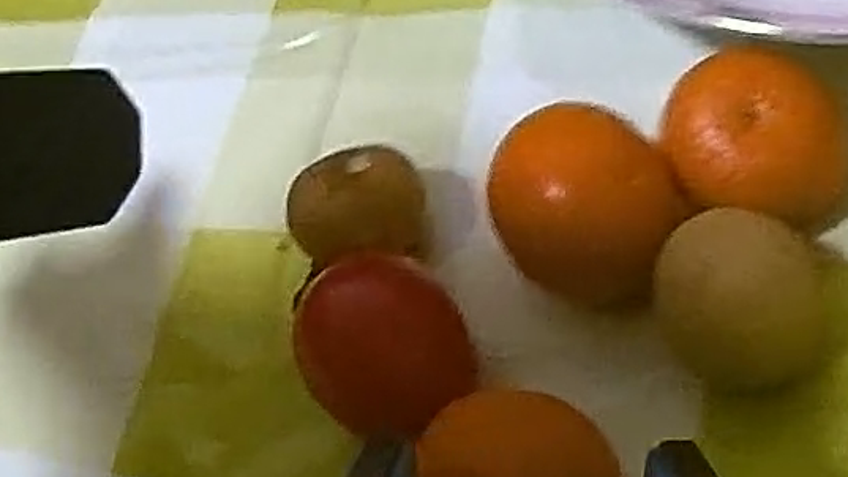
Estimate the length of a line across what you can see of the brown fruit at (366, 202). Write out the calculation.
Actual size ≈ 2.6 cm
Endpoints: (287, 210), (425, 197)
Size in the image = sqrt((425 - 287)^2 + (210 - 197)^2) = 139 px
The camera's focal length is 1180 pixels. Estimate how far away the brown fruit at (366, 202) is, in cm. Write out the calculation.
Distance = focal length * actual size / size in the image = 1180 * 2.6 / 139 = 22.1 cm
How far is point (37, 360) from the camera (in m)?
0.235
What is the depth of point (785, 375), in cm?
18.3
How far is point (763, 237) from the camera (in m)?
0.180
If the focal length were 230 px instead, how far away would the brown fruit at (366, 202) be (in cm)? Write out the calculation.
Distance = focal length * actual size / size in the image = 230 * 2.6 / 139 = 4.3 cm
